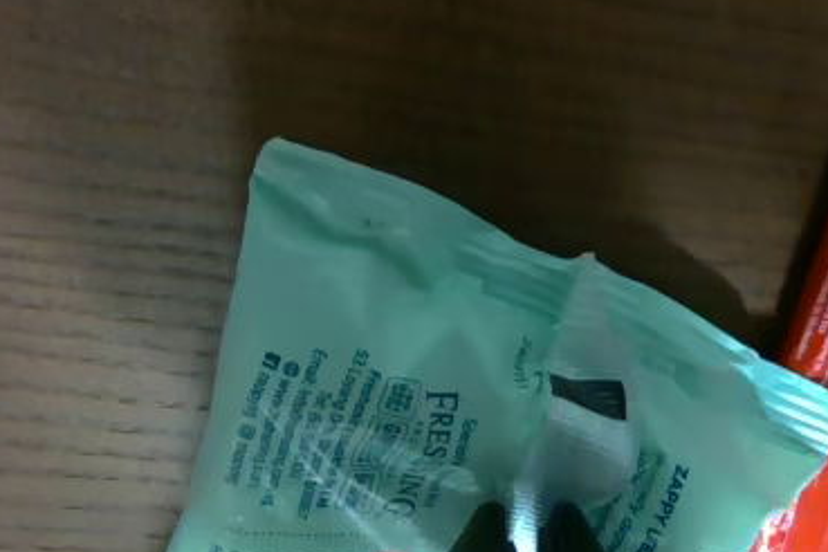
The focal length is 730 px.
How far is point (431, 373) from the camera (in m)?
0.09
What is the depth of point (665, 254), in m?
0.10
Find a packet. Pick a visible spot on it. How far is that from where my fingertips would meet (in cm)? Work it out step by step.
Where the fingertips would meet: at (511, 544), depth ≈ 9.5 cm
Packet: at (456, 373), depth ≈ 9.0 cm
Ahead = object depth − fingertip depth = 9.0 − 9.5 = -0.5 cm
Right of the fingertips ≈ -0.7 cm
Down from the fingertips ≈ -2.3 cm
Straight-line distance = √(ahead² + right² + down²) = √((-0.5)² + (-0.7)² + (-2.3)²) = 2.5 cm
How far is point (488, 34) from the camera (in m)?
0.09
